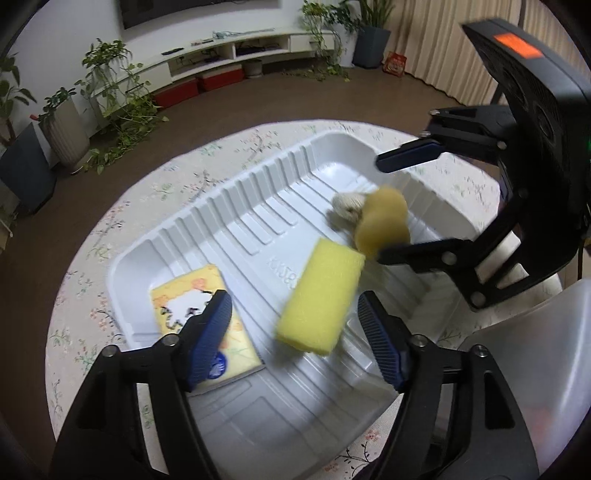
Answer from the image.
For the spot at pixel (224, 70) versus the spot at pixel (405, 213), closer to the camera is the spot at pixel (405, 213).
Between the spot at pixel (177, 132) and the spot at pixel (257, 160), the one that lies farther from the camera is the spot at pixel (177, 132).
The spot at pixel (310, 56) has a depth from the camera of 176.0 cm.
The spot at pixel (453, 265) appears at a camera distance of 10.8 cm.
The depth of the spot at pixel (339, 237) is 19.3 cm.
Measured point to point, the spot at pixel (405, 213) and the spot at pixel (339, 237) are 6.0 cm apart.
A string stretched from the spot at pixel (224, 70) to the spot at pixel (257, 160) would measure 169.7 cm.
